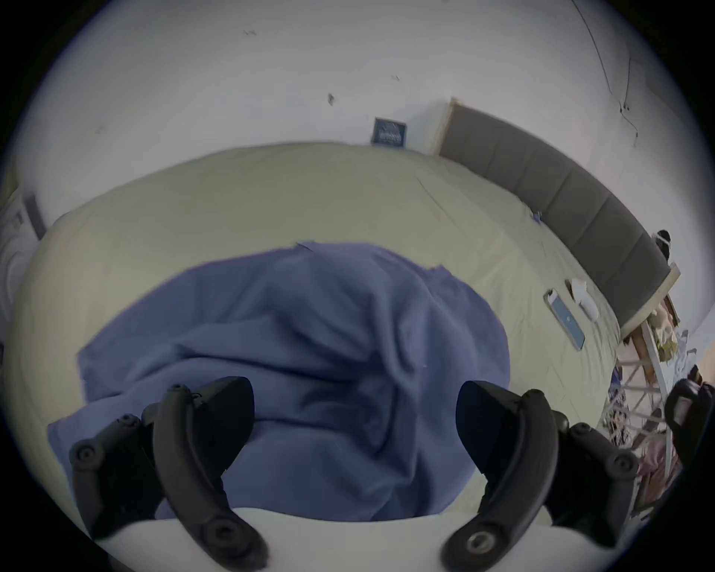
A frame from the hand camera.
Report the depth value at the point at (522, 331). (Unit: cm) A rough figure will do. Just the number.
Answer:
25
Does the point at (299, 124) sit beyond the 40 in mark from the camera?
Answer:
no
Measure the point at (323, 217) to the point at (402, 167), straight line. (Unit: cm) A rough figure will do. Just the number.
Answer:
42
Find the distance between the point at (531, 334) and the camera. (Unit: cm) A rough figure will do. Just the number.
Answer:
25
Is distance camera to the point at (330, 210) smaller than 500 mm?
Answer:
yes
